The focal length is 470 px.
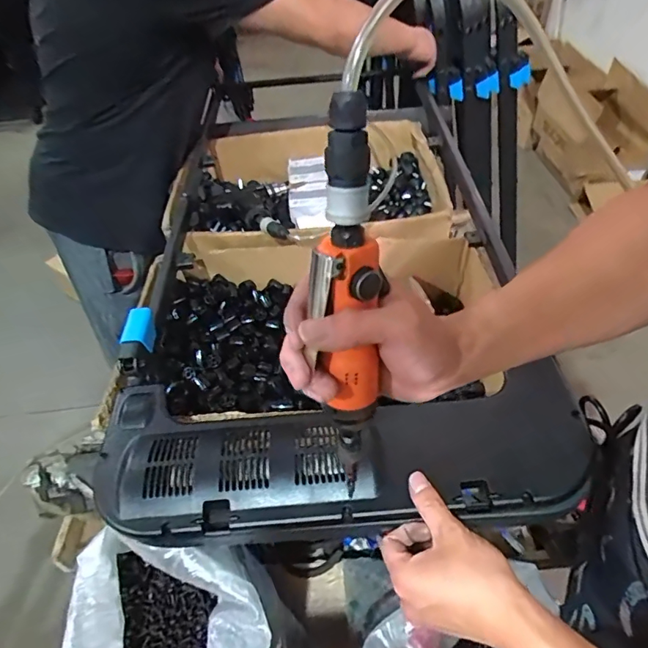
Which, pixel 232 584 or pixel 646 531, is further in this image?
pixel 232 584

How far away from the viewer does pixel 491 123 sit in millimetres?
1322

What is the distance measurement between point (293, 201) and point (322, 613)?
2.367 ft

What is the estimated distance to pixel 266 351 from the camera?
2.420 ft

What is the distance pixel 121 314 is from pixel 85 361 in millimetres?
871

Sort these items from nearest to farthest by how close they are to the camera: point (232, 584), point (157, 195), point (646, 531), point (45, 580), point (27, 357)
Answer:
point (646, 531)
point (232, 584)
point (157, 195)
point (45, 580)
point (27, 357)

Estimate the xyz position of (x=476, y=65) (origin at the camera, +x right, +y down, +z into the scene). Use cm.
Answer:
(39.5, -66.7, 121.6)

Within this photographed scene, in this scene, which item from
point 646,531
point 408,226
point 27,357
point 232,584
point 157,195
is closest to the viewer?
point 646,531

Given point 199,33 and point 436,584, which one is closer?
point 436,584

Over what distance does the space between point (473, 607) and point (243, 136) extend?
0.980 m

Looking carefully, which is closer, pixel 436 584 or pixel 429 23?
pixel 436 584

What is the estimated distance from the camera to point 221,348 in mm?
710

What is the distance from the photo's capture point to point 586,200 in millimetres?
2318

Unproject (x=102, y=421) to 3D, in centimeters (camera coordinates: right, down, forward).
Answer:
(-26.2, 11.5, 55.9)

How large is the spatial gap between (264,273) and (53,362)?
56.74 inches

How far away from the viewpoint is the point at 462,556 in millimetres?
354

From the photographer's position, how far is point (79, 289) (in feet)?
3.563

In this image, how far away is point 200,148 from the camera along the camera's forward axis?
39.96 inches

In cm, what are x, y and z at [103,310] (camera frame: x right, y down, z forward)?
(-51.0, -3.1, 109.2)

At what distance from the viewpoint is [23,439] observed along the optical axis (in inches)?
66.99

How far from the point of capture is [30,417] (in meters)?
1.742

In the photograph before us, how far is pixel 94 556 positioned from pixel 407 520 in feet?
1.036

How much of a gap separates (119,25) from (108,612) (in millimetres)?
853
